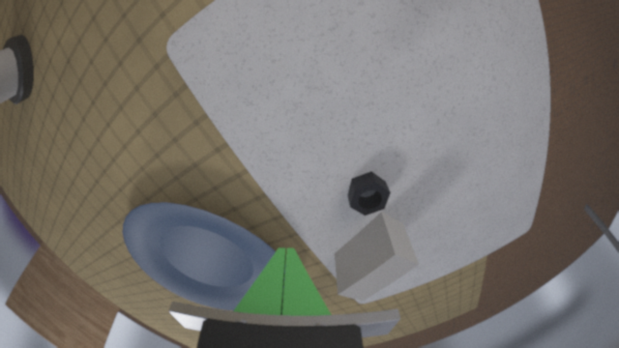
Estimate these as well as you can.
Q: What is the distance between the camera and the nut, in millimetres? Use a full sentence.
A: The depth of the nut is 207 mm.
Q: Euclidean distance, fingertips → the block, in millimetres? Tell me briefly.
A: Distance from the fingertips to the block: 101 mm.
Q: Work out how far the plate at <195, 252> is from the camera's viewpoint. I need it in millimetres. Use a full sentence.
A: The depth of the plate is 260 mm.
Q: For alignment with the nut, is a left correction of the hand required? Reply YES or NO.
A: NO
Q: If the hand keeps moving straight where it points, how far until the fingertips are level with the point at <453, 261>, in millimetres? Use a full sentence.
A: In the gripper's forward direction, the gap from the tips to the point at <453, 261> measures 79 mm.
